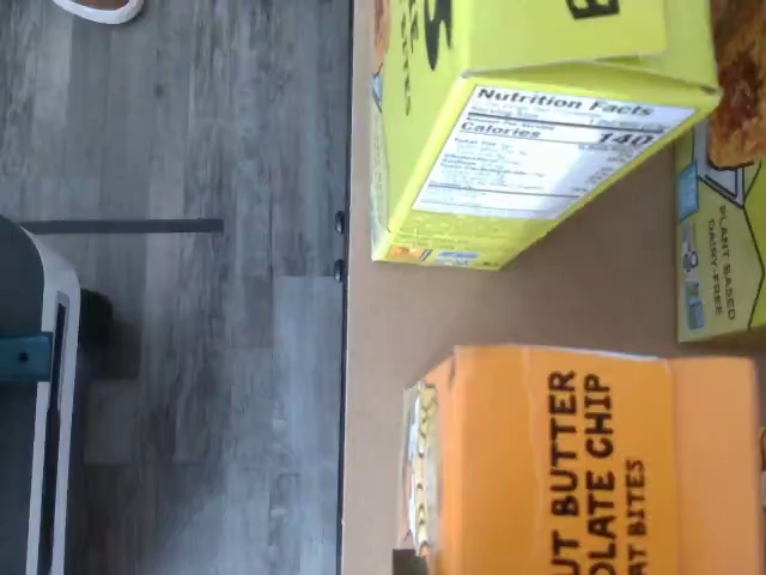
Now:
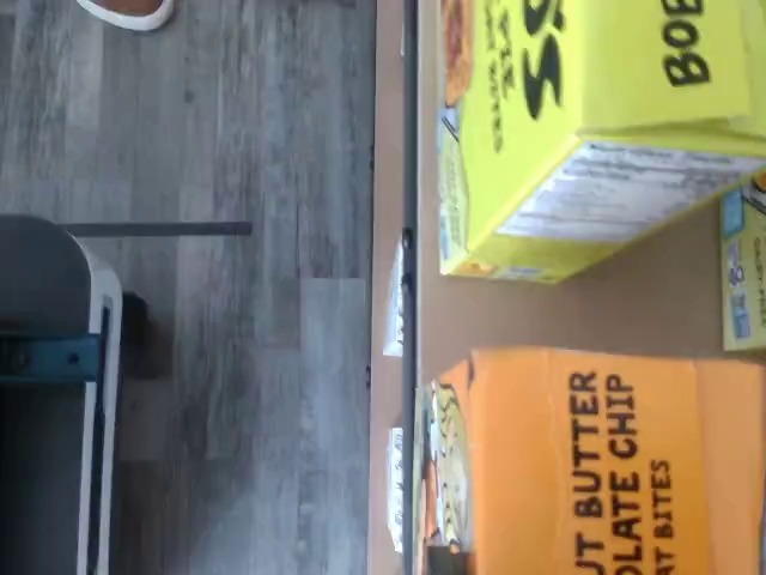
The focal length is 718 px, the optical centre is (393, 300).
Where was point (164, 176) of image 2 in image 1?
[133, 172]
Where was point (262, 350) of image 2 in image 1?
[233, 350]
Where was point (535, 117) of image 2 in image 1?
[433, 67]
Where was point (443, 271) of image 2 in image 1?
[373, 257]
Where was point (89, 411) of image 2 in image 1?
[41, 412]
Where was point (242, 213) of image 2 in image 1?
[213, 210]
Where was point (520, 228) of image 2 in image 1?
[437, 202]
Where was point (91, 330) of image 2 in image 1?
[44, 327]
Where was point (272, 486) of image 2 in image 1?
[242, 490]
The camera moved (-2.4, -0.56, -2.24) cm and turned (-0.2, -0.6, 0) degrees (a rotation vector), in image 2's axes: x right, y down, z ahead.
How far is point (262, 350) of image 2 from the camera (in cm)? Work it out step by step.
In image 1: (233, 350)
Lens distortion: small
Corrected for the turn = (233, 350) rotated by (0.2, 0.6, 0) degrees = (241, 347)
Parallax in x = 241 - 262 = -21 px
Pixels from centre = 241 - 393 = -152 px
Depth = (focal length · move right - pixels from centre · move ahead) / parallax = (718 · (-2.4) - (-152) · (-2.24)) / (-21) = (-1723.2 - 340.48) / (-21) = -2063.68 / (-21) = 98.3 cm
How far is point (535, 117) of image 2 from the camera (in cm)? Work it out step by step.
In image 1: (433, 67)
Lens distortion: small
Corrected for the turn = (433, 67) rotated by (0.2, 0.6, 0) degrees = (441, 64)
Parallax in x = 441 - 535 = -94 px
Pixels from centre = 441 - 393 = 48 px
Depth = (focal length · move right - pixels from centre · move ahead) / parallax = (718 · (-2.4) - 48 · (-2.24)) / (-94) = (-1723.2 - (-107.52)) / (-94) = -1615.68 / (-94) = 17.2 cm
